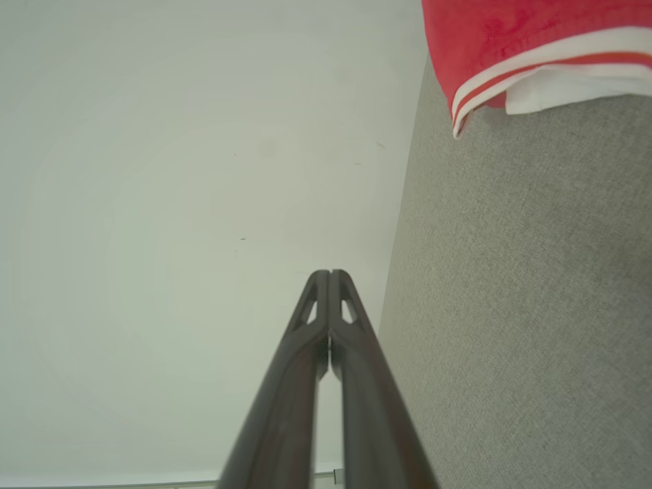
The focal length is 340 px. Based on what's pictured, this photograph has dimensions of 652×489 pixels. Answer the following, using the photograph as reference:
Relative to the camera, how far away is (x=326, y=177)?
57.4 cm

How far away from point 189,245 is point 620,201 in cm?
62.9

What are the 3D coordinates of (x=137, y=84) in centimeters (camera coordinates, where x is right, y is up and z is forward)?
(-27.0, 23.0, 49.0)

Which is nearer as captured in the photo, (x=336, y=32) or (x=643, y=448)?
(x=643, y=448)

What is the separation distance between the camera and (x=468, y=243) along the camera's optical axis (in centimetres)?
23.6

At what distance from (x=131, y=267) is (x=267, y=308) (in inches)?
10.68

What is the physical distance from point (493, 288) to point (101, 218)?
0.63 metres

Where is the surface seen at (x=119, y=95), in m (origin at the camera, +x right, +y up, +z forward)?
(-0.301, 0.217, 0.496)

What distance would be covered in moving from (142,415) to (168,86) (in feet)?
2.76

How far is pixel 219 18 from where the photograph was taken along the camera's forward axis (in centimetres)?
44.9

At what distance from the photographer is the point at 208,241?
2.082ft

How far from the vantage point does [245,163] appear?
0.56 metres

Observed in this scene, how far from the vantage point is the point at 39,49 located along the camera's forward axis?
458 millimetres

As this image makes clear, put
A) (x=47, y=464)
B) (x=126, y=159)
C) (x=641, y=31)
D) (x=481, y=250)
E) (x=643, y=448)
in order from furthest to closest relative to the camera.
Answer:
(x=47, y=464), (x=126, y=159), (x=481, y=250), (x=643, y=448), (x=641, y=31)

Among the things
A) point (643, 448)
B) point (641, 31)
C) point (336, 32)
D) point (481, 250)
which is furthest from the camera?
point (336, 32)

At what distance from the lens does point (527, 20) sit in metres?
0.12

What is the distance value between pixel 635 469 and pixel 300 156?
51.7cm

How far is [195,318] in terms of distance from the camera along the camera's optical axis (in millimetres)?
730

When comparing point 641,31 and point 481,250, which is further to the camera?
point 481,250

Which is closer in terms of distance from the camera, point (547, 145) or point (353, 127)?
point (547, 145)

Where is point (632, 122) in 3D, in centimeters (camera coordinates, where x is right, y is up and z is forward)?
(11.2, 4.5, 11.6)

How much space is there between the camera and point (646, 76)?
0.08 m

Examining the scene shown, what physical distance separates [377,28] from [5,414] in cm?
114.2
